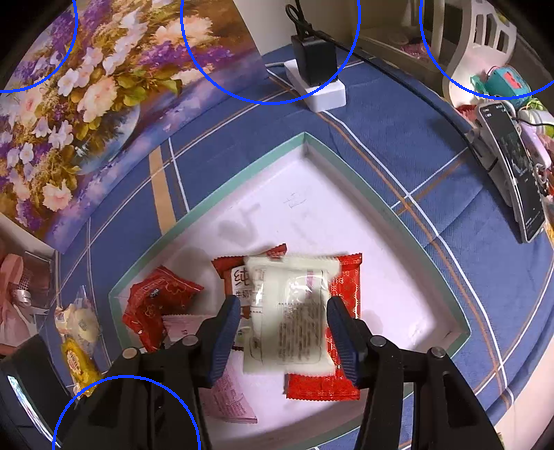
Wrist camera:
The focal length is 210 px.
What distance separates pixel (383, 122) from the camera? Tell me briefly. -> 197 mm or so.
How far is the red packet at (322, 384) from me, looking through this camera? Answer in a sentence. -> It's 136 mm away.
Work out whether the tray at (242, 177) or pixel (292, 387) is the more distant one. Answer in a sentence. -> The tray at (242, 177), it's more distant.
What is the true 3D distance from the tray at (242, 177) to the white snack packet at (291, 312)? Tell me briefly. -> Approximately 126 mm.
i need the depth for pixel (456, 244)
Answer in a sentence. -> It's 147 mm away.
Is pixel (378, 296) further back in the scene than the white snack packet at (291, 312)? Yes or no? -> yes
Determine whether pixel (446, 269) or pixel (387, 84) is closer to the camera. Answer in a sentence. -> Pixel (446, 269) sits closer.
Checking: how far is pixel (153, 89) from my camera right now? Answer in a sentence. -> I'd say 206 mm.
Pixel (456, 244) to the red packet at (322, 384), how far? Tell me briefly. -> Looks like 169 mm.
